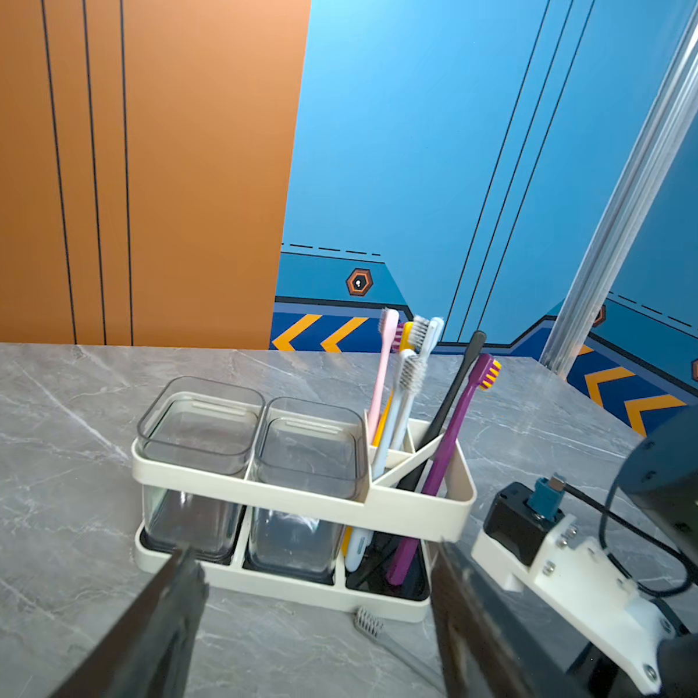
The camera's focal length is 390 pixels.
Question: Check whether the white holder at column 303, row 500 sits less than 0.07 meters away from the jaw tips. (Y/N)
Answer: N

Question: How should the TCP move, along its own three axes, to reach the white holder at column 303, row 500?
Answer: left 0.009 meters, down 0.108 meters and forward 0.117 meters

